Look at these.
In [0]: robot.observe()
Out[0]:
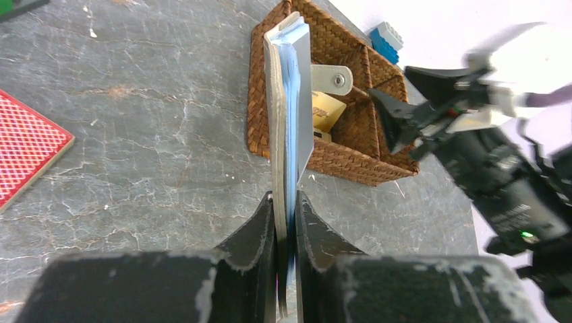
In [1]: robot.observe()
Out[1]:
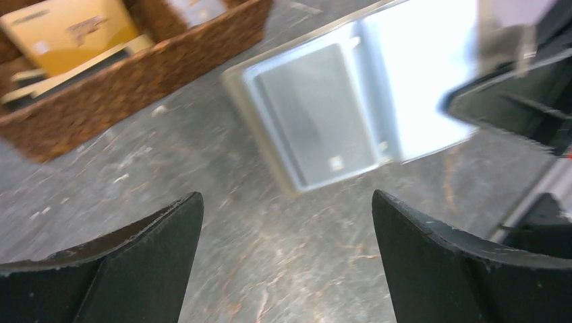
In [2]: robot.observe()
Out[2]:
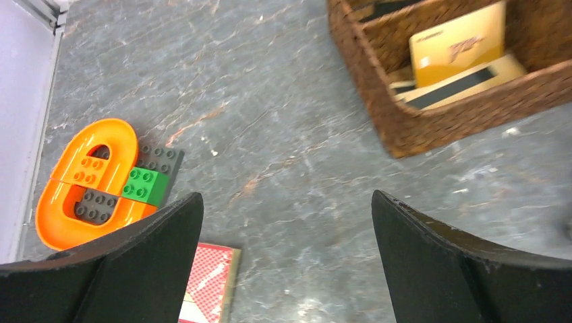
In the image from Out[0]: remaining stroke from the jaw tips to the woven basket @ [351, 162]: 15.3 cm
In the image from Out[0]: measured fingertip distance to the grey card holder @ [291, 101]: 6.5 cm
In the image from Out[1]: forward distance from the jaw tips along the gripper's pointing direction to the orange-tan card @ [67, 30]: 16.0 cm
